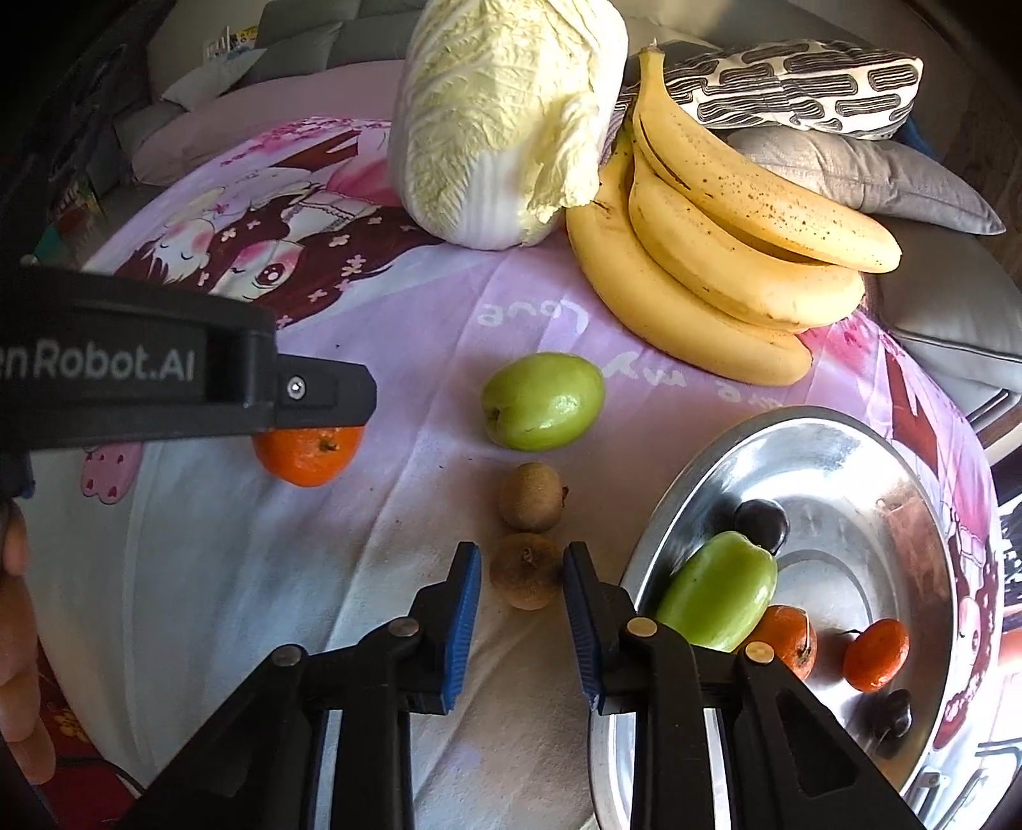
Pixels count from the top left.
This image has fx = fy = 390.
Moving the green pear-like fruit near x=544, y=399 toward the dark round fruit near x=761, y=520: is that a move to the left or to the right in this view? Return JSON.
Answer: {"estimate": "right"}
In comparison with the dark round fruit near x=761, y=520, is the pale yellow-white napa cabbage positioned left or right in the photo? Return JSON.
Answer: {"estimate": "left"}
Is the green pear-like fruit near x=544, y=399 less broad than 31 millimetres? Return JSON.
Answer: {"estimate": false}
To get the dark round fruit near x=761, y=520 over to the small brown fuzzy kiwi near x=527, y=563, would it have to go right or left in the image? Return JSON.
Answer: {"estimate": "left"}
in the picture, is the small brown fuzzy kiwi down or up relative to the green pear-like fruit near x=544, y=399? Return JSON.
Answer: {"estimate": "down"}
